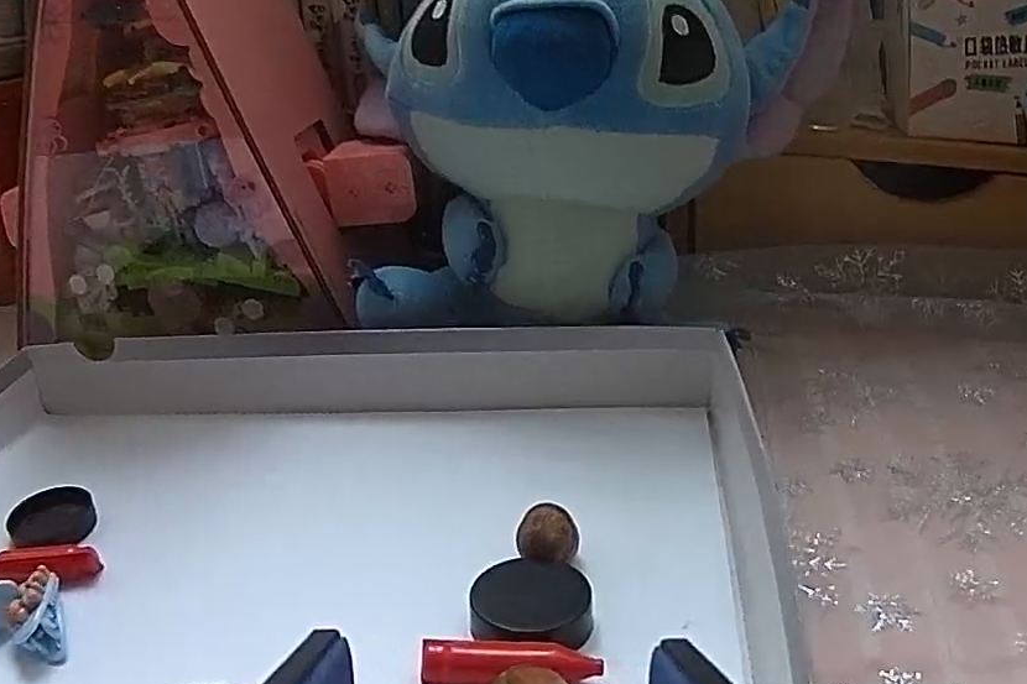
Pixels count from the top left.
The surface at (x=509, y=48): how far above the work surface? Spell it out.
one hundred thirty-five millimetres
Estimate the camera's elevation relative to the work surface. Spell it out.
one hundred seventy-seven millimetres
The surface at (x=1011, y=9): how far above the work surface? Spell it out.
one hundred fifty-three millimetres
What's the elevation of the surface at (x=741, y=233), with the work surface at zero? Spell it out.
thirty millimetres
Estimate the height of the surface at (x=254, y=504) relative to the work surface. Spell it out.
zero millimetres
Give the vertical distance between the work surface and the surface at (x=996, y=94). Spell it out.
one hundred seven millimetres
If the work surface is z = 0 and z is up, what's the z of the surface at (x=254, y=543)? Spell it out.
zero millimetres
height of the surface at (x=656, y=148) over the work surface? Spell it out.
ninety-four millimetres
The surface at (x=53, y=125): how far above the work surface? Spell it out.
one hundred twenty millimetres
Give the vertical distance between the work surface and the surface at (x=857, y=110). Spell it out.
ninety-one millimetres
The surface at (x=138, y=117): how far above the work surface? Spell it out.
one hundred fourteen millimetres
